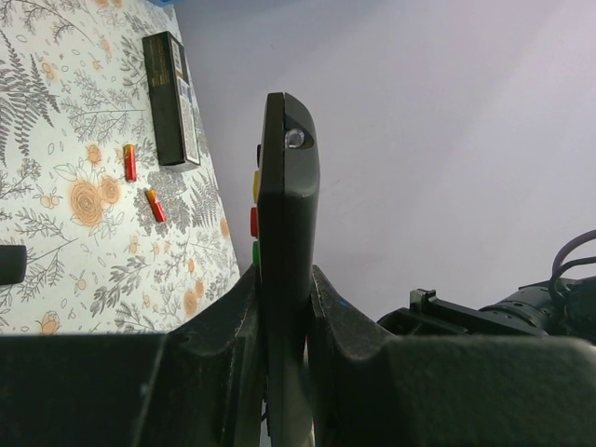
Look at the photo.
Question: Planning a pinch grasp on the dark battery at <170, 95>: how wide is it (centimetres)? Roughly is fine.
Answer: 6

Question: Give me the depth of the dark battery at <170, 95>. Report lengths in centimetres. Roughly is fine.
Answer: 50

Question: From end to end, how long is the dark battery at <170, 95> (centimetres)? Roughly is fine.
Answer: 19

